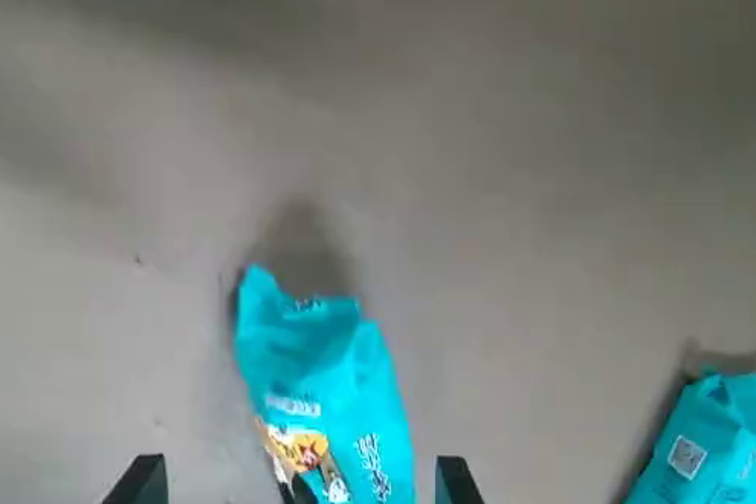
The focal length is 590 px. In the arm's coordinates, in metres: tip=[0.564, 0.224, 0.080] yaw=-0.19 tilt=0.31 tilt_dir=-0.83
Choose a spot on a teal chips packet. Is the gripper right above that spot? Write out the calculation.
Teal chips packet: pixel (327, 451)
Going straight down, the gripper lands at: (284, 414)
Offset right in the picture ≈ 0.013 m
Offset up in the picture ≈ -0.016 m
Picture right, in the arm's axes = (cos(yaw), sin(yaw)) = (cos(-0.19), sin(-0.19)) = (0.982, -0.189)
Picture up, in the arm's axes = (-sin(yaw), cos(yaw)) = (0.189, 0.982)
Move = offset right · picture right + offset up · picture up = 0.013 · (0.982, -0.189) + (-0.016) · (0.189, 0.982) = (0.010, -0.018) m
Target = tip + move = (0.564, 0.224) + (0.010, -0.018) = (0.574, 0.206) m
Length of the move = √(0.010² + (-0.018)²) = 0.021 m
Lined up (within 0.02 m)? 0.021 ≥ 0.02, so no
